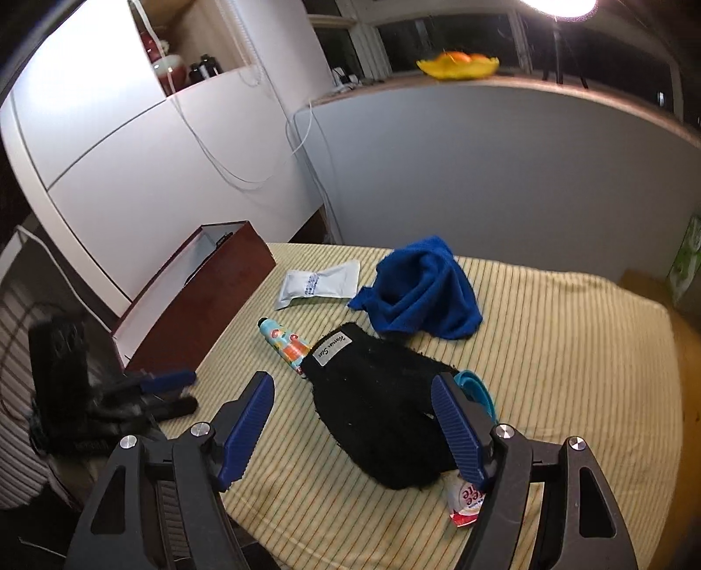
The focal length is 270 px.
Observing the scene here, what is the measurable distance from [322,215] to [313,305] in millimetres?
607

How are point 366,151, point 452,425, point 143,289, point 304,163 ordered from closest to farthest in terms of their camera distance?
1. point 452,425
2. point 143,289
3. point 366,151
4. point 304,163

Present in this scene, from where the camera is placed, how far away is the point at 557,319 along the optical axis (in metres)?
0.23

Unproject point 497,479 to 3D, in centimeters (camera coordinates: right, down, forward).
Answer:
(3.9, 4.7, 5.3)

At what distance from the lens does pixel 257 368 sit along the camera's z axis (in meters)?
0.33

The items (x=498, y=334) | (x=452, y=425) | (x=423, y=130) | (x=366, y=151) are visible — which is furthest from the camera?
(x=366, y=151)

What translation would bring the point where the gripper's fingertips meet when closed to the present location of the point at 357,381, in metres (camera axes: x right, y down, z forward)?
(0.004, 0.034, 0.105)

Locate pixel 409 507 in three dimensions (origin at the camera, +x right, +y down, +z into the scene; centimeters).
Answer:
(4.8, 17.0, 17.3)

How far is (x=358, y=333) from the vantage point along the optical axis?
0.29 m

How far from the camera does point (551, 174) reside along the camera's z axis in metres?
0.43

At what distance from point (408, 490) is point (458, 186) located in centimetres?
64.4

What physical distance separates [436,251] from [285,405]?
0.23 meters

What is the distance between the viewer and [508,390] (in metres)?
0.21

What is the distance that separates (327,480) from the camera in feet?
0.69

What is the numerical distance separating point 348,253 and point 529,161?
464 mm

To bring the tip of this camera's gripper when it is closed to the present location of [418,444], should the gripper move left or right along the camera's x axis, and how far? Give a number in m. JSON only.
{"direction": "right", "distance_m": 0.048}

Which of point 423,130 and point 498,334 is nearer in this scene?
point 498,334

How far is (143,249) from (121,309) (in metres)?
0.13

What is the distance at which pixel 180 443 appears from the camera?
0.06m

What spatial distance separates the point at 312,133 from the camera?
658 mm

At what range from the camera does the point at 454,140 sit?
0.51 meters

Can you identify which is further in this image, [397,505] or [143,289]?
[143,289]

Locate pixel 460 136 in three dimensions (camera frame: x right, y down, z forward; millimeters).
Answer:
(245, -373, 490)

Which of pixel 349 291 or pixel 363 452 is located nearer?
pixel 363 452

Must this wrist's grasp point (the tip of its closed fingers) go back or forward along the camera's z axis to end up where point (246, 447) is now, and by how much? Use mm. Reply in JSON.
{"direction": "back", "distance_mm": 53}

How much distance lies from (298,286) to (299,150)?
21.37 inches

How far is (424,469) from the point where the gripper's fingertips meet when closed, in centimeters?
11.5
